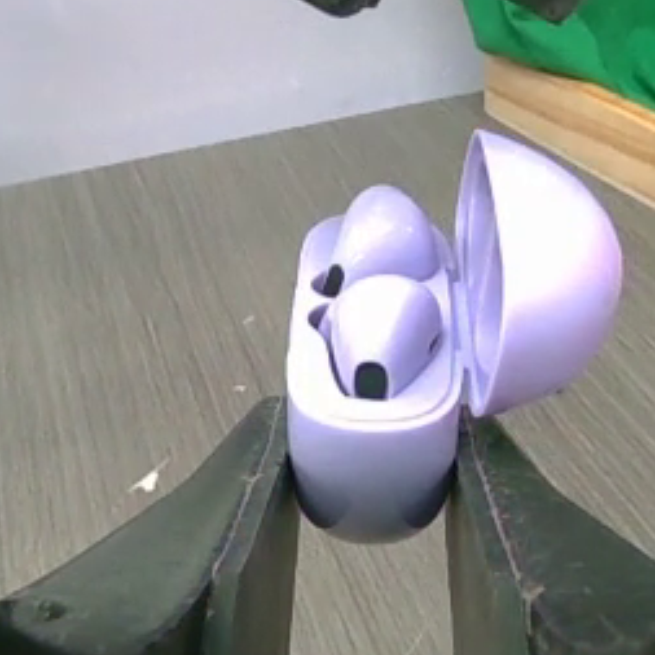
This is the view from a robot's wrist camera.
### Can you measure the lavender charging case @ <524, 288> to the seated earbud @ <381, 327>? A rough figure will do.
~2 centimeters.

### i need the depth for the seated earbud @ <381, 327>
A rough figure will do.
~12 centimeters.

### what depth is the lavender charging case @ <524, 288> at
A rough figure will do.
~11 centimeters.

